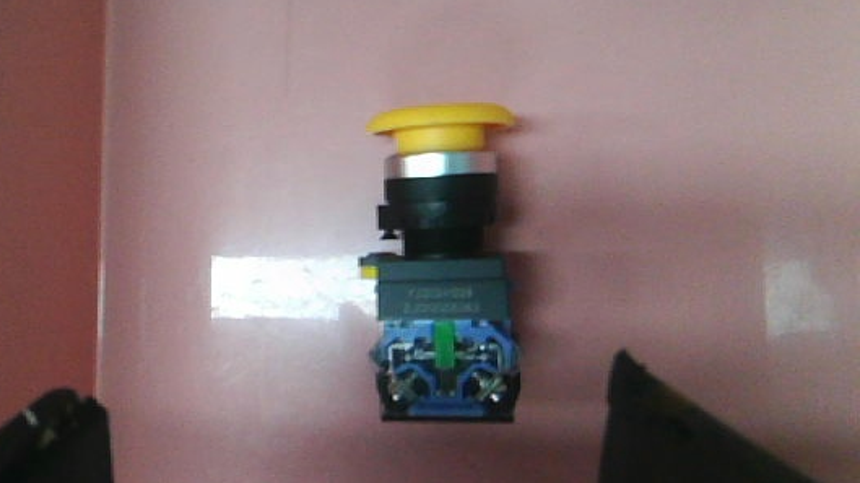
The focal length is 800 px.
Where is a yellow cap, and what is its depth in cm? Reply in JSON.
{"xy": [434, 127], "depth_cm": 19.8}
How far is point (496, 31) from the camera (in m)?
0.230
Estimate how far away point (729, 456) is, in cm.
8.8
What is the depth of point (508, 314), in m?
0.195
